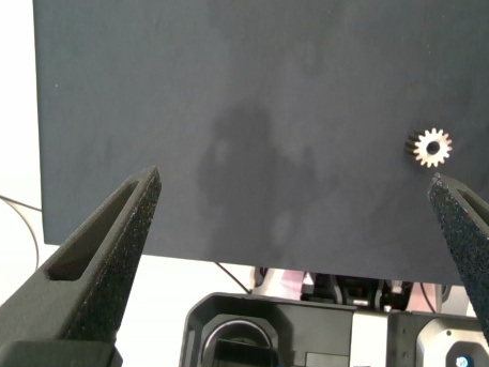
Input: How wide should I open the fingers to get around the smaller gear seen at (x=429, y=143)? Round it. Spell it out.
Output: four centimetres
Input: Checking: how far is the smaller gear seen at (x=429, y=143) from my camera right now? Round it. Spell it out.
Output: thirty-nine centimetres
